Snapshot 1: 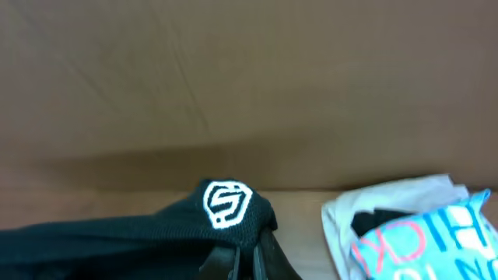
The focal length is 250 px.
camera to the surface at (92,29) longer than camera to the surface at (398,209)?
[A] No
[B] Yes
A
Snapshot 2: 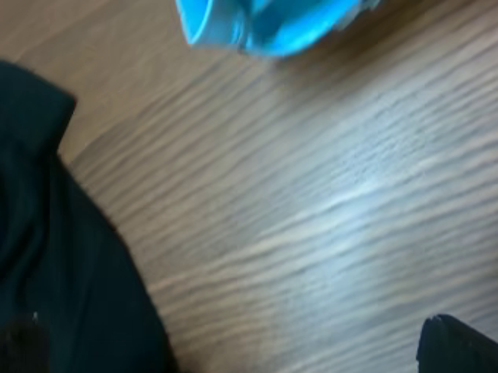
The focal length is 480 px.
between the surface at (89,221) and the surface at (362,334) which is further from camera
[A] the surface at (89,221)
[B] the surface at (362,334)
A
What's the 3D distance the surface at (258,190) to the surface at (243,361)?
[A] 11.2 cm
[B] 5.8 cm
A
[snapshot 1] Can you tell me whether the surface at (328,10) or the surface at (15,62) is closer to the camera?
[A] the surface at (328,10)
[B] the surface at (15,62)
A
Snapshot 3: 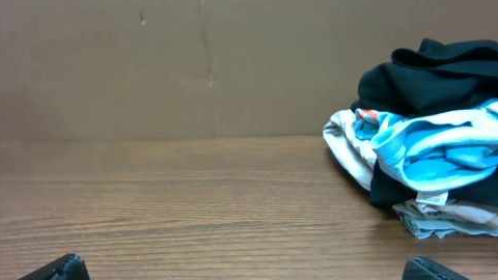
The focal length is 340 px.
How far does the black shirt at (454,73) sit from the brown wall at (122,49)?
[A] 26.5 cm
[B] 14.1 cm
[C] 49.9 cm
C
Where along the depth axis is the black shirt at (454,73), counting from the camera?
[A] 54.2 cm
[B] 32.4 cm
B
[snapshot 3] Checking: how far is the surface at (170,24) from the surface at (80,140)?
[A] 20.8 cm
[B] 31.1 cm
B
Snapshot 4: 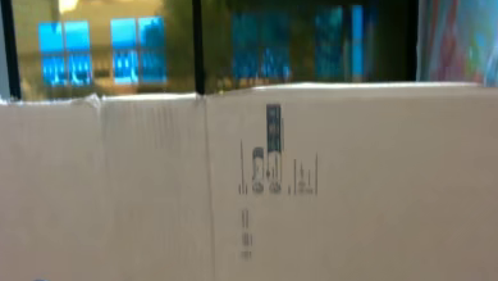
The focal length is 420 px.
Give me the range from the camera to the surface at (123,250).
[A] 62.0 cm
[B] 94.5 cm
A
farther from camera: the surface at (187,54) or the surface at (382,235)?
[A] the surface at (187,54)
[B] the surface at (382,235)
A
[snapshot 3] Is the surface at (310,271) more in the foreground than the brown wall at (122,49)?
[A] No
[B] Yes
B
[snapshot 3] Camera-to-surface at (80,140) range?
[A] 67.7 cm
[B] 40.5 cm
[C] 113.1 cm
A
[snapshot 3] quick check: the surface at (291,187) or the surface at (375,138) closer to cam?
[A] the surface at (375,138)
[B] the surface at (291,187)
A
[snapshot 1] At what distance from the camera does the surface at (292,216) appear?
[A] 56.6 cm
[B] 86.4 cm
A
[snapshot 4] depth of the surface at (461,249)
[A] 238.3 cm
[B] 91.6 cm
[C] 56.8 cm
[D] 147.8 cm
C
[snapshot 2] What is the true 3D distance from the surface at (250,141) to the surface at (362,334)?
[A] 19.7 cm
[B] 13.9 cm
B
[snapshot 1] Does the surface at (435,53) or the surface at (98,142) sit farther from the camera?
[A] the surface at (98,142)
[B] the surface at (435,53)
A
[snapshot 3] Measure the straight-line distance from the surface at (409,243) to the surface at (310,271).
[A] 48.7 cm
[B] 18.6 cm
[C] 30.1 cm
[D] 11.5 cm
D
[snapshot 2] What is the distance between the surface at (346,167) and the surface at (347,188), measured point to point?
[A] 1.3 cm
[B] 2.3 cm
A
